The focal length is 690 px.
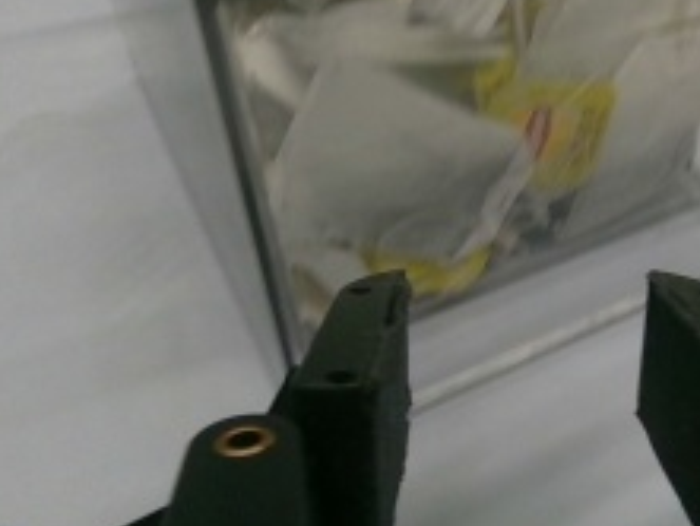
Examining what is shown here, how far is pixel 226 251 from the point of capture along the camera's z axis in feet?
0.640

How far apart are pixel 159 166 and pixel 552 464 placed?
0.530ft

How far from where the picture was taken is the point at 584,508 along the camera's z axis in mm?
146

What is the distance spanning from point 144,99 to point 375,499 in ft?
0.742

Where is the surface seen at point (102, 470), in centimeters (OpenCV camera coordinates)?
(-5.6, 4.8, 16.7)

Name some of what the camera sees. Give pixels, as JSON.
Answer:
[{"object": "box", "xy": [486, 112]}]

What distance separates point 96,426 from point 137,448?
0.042 feet

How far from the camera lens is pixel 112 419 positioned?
17.6 cm

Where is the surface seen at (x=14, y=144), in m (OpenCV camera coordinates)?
(-0.112, -0.040, 0.257)

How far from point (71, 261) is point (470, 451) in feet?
0.425

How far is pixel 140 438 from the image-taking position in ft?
0.562

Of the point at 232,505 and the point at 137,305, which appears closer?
the point at 232,505

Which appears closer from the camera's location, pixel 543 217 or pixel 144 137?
pixel 543 217

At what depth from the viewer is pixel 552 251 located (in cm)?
19.4

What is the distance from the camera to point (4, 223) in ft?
0.750

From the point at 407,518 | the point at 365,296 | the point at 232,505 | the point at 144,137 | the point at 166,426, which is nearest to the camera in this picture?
the point at 232,505

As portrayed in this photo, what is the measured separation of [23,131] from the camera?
26.1 cm

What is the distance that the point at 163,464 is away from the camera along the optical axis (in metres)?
0.166
